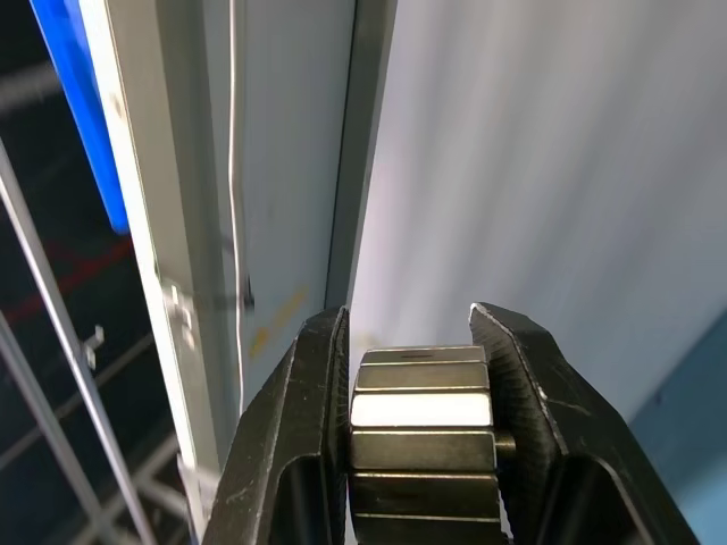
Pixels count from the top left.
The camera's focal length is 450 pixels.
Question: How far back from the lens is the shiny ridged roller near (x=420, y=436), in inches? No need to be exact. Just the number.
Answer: 3

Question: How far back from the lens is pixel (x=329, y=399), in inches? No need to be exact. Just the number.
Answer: 3

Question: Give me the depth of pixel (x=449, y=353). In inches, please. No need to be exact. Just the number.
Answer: 3

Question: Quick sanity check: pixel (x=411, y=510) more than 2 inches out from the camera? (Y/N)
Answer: Y.

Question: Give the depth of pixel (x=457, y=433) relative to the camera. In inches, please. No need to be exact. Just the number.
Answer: 3

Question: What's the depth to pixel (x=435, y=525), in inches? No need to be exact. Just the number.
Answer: 3

